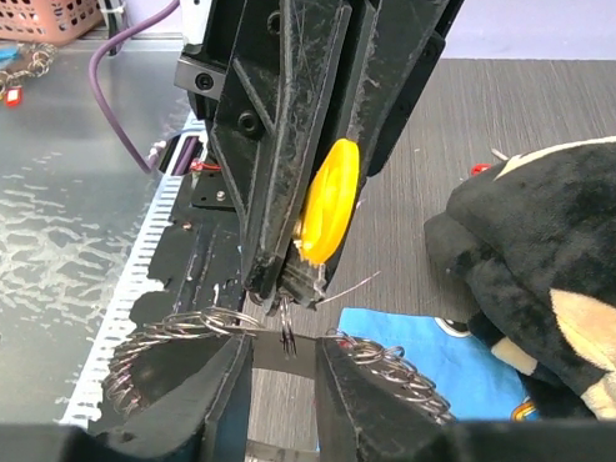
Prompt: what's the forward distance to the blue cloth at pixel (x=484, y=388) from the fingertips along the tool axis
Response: approx. 11.3 cm

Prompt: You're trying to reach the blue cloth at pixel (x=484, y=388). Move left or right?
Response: right

